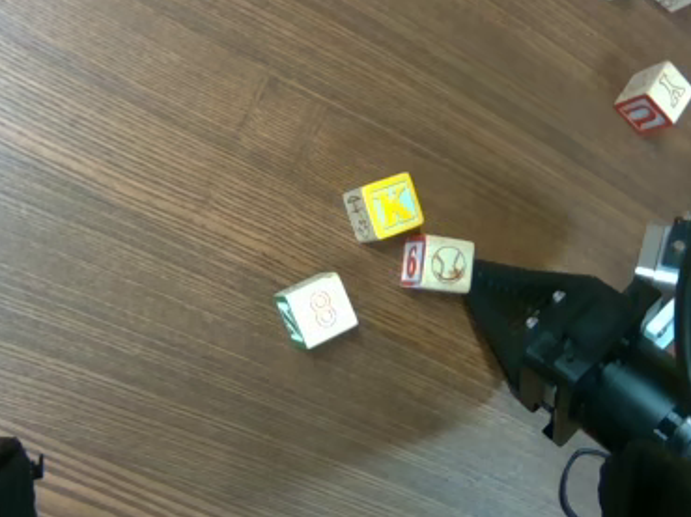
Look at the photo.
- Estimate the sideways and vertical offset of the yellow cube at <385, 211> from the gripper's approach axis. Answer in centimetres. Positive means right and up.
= (3.0, -4.8)
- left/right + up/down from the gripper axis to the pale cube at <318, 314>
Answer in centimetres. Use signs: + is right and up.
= (-0.5, -8.9)
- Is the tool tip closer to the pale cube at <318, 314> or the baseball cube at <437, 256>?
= pale cube
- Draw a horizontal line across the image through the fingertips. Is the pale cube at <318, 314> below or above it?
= above
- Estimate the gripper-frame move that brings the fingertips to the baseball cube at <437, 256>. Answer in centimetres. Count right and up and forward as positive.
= (5.9, -7.3, 22.5)
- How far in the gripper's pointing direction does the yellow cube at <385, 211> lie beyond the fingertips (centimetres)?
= 22.8
